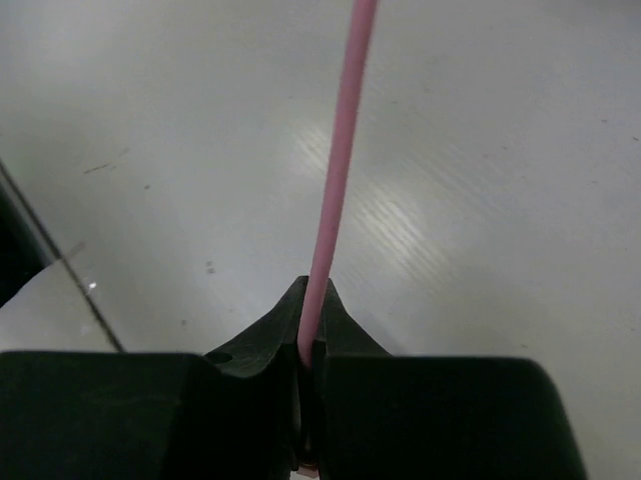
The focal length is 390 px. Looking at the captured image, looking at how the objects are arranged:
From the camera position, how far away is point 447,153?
23.3cm

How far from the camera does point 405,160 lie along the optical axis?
0.24m

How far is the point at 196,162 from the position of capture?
0.901 feet

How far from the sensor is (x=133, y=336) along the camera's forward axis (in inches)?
10.44

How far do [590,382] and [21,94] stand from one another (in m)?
0.46

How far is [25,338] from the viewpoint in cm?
27.9

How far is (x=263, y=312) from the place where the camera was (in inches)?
9.65

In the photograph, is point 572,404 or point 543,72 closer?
point 572,404

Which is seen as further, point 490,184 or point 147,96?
point 147,96

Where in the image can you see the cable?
[336,170]

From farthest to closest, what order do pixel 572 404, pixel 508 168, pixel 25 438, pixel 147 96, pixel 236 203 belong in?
pixel 147 96, pixel 236 203, pixel 508 168, pixel 572 404, pixel 25 438

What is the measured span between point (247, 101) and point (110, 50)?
0.14m

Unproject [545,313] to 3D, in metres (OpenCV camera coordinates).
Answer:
(0.114, 0.040, 0.207)

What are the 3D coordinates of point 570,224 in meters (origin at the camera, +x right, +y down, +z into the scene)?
(0.130, -0.007, 0.210)

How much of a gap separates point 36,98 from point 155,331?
228 millimetres

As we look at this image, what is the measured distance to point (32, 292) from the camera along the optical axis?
0.29 metres

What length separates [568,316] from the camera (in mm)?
204

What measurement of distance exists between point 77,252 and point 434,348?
259mm
